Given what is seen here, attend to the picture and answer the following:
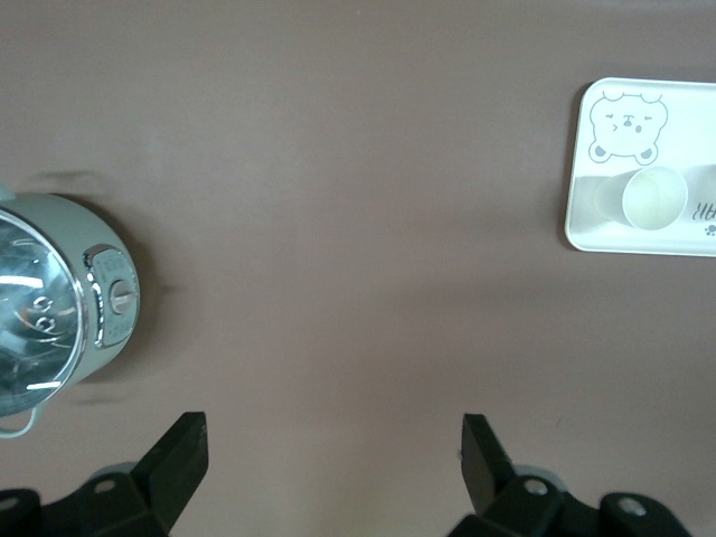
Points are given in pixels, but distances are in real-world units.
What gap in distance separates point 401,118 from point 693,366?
0.553 metres

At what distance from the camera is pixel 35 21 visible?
0.531 m

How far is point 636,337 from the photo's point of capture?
2.027ft

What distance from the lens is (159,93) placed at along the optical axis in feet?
1.798

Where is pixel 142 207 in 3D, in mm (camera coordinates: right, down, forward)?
(-291, -88, 573)

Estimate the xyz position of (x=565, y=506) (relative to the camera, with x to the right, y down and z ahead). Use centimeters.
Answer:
(4.9, 5.6, 10.2)

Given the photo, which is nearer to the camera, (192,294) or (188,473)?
(188,473)

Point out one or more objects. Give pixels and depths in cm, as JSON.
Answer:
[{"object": "tray", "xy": [681, 124], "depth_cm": 56.5}]

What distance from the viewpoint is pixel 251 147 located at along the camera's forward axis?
56.2 centimetres

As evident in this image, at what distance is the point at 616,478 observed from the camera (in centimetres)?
65.8

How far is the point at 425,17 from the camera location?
0.537 m

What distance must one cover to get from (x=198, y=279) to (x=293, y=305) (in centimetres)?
13.5

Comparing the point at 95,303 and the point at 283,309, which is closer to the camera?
the point at 95,303

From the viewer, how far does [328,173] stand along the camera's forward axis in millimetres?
570

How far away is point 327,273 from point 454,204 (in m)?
0.195

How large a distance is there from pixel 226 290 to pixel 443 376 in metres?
0.329

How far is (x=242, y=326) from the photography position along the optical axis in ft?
1.984

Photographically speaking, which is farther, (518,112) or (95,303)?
(518,112)
